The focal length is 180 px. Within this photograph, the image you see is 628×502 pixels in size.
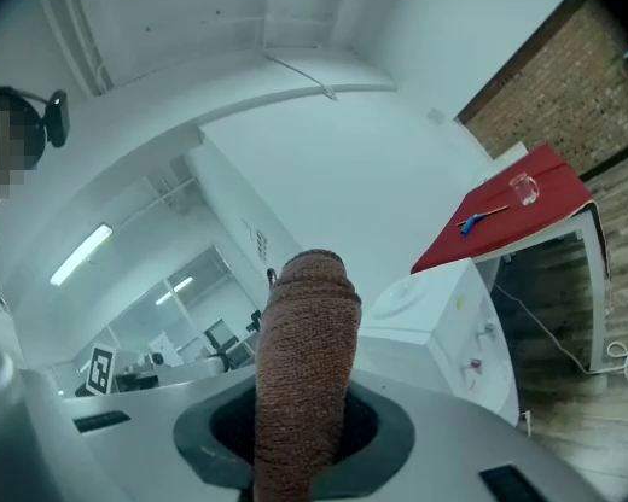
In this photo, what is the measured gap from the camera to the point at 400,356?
0.364m

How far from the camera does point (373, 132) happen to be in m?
1.252

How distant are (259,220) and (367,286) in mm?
687

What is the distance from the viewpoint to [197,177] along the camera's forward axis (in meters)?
2.071

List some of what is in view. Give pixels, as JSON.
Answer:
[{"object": "water dispenser", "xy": [448, 325]}]

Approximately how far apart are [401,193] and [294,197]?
2.222 feet

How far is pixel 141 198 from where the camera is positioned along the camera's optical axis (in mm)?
1950

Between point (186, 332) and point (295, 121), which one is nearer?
point (295, 121)

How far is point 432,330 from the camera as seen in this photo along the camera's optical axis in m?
0.292

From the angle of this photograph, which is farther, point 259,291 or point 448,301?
point 259,291

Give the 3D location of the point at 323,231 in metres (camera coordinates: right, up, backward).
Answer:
(0.042, 0.090, -0.831)

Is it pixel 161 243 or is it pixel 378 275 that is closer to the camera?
pixel 378 275

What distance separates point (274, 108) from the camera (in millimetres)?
1081

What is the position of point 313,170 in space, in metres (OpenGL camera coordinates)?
(0.001, 0.427, -0.945)

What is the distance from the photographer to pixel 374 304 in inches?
21.71

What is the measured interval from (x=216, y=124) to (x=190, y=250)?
2.076m

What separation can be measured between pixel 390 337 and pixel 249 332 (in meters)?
5.693

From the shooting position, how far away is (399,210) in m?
1.018
